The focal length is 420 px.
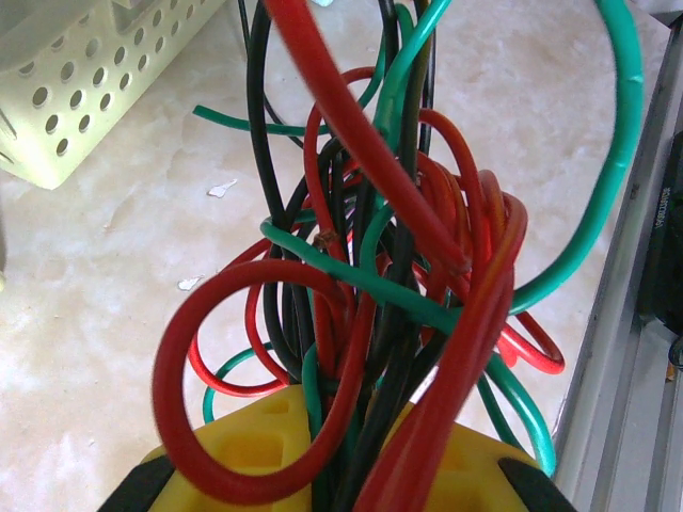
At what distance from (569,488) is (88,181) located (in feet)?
0.913

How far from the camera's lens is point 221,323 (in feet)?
0.623

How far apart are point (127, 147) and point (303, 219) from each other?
0.488 ft

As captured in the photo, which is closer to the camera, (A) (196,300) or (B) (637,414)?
(A) (196,300)

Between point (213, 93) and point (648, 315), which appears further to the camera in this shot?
point (648, 315)

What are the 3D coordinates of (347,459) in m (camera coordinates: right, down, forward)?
(0.002, 0.032, 0.067)

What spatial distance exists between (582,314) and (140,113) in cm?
27.4

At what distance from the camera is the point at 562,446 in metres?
0.214

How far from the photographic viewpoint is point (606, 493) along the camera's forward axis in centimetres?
21.0

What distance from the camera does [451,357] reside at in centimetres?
5.1

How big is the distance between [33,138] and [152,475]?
151 millimetres

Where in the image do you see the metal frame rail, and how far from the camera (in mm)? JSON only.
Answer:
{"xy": [630, 320], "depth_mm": 259}

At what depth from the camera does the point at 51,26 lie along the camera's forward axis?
0.127m

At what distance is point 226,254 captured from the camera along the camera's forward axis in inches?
7.99

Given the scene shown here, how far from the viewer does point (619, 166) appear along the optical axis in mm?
63

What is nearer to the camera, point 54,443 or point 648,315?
point 54,443

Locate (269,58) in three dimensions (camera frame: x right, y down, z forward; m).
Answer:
(-0.040, -0.124, 0.258)

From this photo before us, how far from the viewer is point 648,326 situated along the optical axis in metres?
0.261
